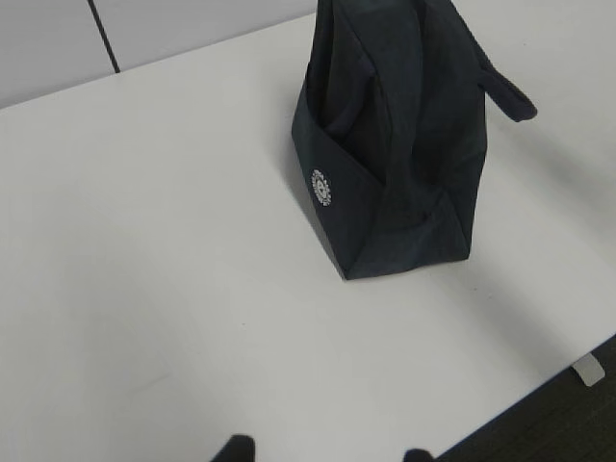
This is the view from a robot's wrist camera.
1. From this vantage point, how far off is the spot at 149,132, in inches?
21.2 inches
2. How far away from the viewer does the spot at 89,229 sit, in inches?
18.1 inches
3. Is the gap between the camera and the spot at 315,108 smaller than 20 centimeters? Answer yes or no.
no
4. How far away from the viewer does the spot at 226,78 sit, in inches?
23.5 inches
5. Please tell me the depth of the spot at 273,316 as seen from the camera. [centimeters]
40.4 centimeters
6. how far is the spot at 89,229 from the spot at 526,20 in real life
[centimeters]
62.4 centimeters
